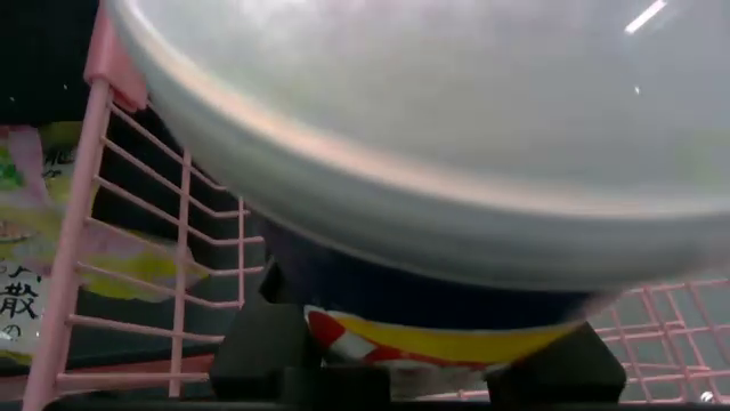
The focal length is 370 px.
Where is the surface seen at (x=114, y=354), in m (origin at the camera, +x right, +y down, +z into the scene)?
(-0.234, 0.141, 0.354)

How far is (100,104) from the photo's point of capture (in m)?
0.169

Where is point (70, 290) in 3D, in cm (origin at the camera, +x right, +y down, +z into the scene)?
(-10.5, 3.1, 13.5)

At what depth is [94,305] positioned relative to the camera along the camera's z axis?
0.372 meters

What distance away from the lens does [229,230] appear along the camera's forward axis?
378 millimetres

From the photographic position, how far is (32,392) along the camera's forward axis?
11.9 cm

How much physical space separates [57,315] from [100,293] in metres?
0.260

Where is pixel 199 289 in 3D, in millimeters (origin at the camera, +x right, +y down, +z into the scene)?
(-156, 81, 360)

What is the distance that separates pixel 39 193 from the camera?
21.5cm

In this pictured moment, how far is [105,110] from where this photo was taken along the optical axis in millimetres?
170

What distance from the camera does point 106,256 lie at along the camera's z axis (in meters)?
0.280

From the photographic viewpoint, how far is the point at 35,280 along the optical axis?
37.0 centimetres

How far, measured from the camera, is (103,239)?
0.258m
